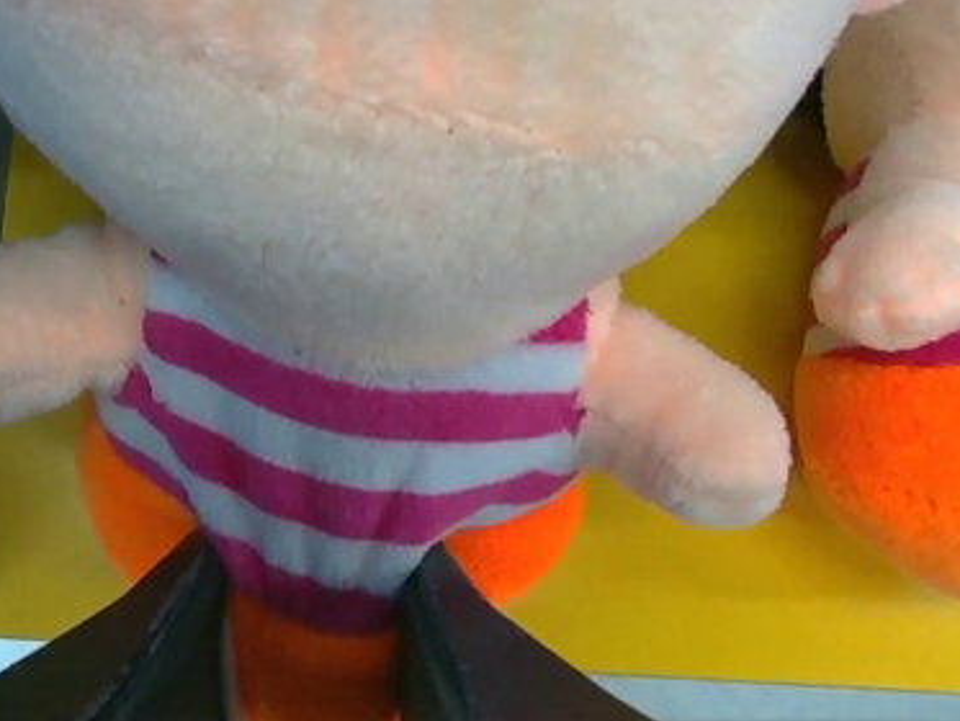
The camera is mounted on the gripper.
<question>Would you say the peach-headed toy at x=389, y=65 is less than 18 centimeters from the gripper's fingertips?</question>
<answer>yes</answer>
